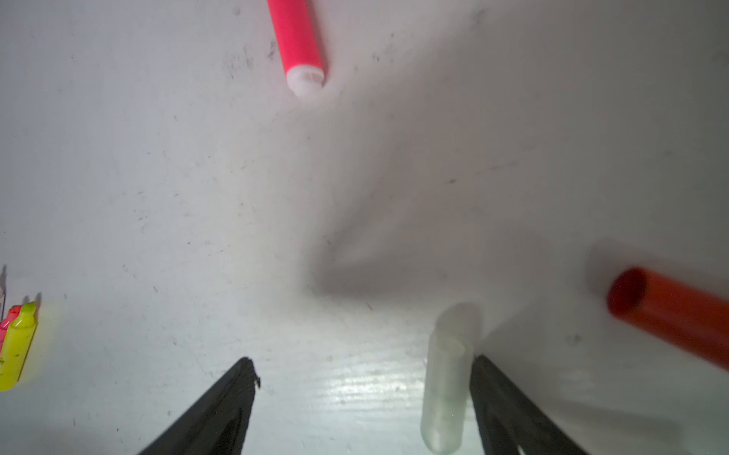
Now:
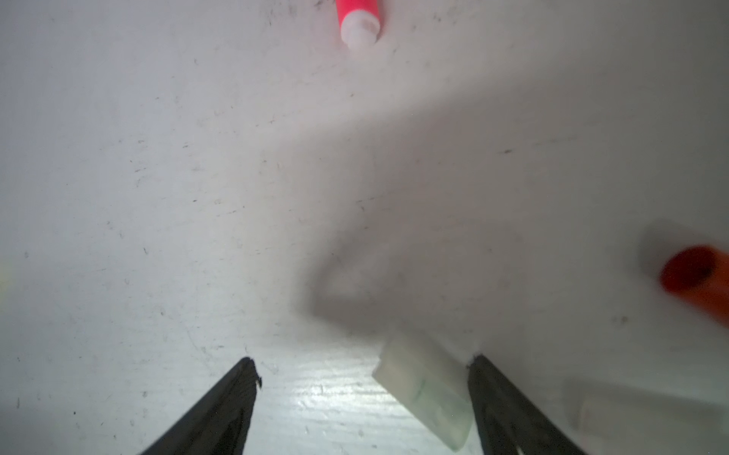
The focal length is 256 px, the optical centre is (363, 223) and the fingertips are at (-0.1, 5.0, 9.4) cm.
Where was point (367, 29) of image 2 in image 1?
[310, 80]
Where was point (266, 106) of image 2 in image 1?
[237, 154]
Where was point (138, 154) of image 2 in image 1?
[139, 204]
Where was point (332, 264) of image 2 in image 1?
[308, 294]
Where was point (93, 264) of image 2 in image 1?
[116, 302]
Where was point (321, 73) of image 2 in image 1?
[280, 119]
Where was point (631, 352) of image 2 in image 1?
[587, 370]
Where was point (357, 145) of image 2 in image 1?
[317, 184]
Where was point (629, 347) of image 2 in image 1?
[584, 365]
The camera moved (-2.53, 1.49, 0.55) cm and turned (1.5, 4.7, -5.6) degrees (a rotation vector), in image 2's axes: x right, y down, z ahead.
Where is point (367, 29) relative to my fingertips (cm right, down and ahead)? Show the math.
Same point in image 1: (310, 80)
Lens distortion: small
Without the rotation = (310, 80) rotated by (-1.5, -4.7, 5.6) degrees = (303, 81)
Shift in x = 303 - 367 = -64 px
Pixels from centre = 303 - 363 = -60 px
Depth = (focal length * move right - pixels from centre * move ahead) / shift = (256 * (-2.53) - (-60) * 0.55) / (-64) = (-647.68 - (-33)) / (-64) = -614.68 / (-64) = 9.6 cm
Right of the camera ≈ 0.1 cm
Down from the camera ≈ -6.8 cm
Offset = (right, down, depth) - fingertips = (0.1, -6.8, 9.6) - (-0.1, 5.0, 9.4) = (0.2, -11.8, 0.2) cm
Would closing now pinch that exact spot? no
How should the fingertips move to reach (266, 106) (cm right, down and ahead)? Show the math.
Same point in image 1: (237, 154)
Lens distortion: small
Without the rotation = (237, 154) rotated by (-1.5, -4.7, 5.6) degrees = (218, 145)
Shift in x = 218 - 266 = -48 px
Pixels from centre = 218 - 363 = -145 px
Depth = (focal length * move right - pixels from centre * move ahead) / shift = (256 * (-2.53) - (-145) * 0.55) / (-48) = (-647.68 - (-79.75)) / (-48) = -567.93 / (-48) = 11.8 cm
Right of the camera ≈ -4.5 cm
Down from the camera ≈ -5.1 cm
Offset = (right, down, depth) - fingertips = (-4.5, -5.1, 11.8) - (-0.1, 5.0, 9.4) = (-4.4, -10.1, 2.4) cm
Would closing now pinch that exact spot? no
